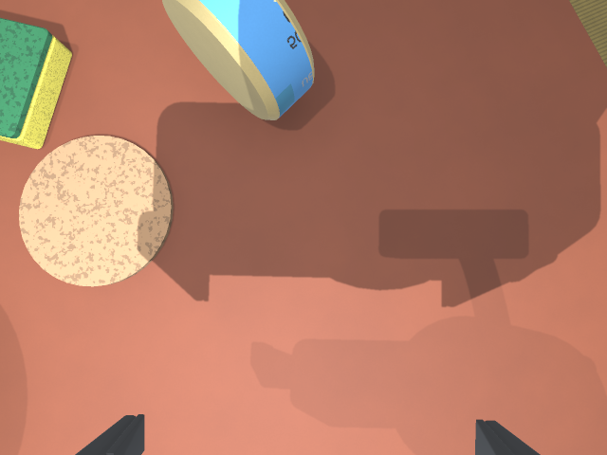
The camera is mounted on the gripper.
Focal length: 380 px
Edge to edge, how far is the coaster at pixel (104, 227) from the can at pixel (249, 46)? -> 2.5 inches
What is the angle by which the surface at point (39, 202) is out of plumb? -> 90 degrees
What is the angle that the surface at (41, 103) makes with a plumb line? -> 0 degrees
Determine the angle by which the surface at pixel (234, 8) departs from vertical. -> 76 degrees
